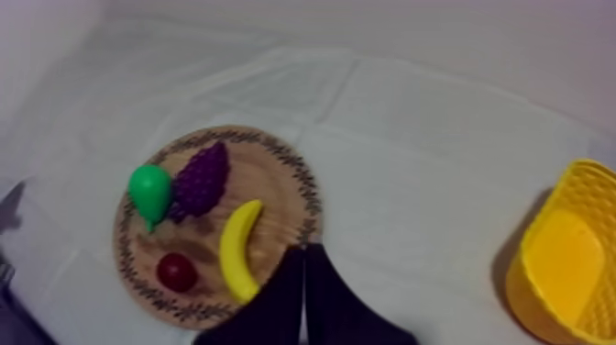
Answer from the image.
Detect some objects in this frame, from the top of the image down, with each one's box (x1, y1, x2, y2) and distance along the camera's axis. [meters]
1. round wooden plate: [114, 126, 322, 329], 0.501 m
2. purple toy grapes: [168, 141, 230, 224], 0.450 m
3. yellow plastic basket: [506, 160, 616, 345], 0.384 m
4. green toy fruit: [128, 165, 171, 233], 0.447 m
5. yellow toy banana: [219, 200, 262, 304], 0.393 m
6. red toy fruit: [157, 253, 198, 293], 0.396 m

